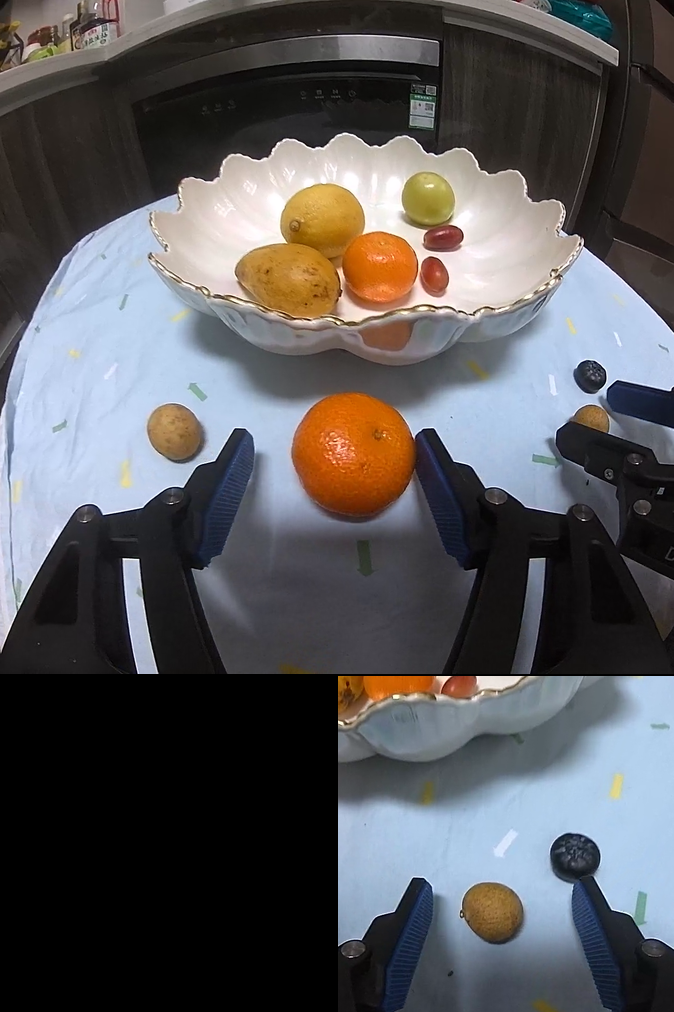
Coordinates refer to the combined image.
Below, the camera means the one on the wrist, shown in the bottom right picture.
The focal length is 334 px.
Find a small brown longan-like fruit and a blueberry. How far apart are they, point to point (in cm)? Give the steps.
Small brown longan-like fruit: pixel (492, 911), depth ≈ 11.3 cm
Blueberry: pixel (574, 854), depth ≈ 13.1 cm
Difference in the image plane ≈ 3.7 cm
Depth difference = 13.1 − 11.3 = 1.8 cm
Total distance = √(difference in the image plane² + depth difference²) = √(3.7² + 1.8²) = 4.1 cm
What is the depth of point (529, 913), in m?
0.128
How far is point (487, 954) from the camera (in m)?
0.119
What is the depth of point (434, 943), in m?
0.122
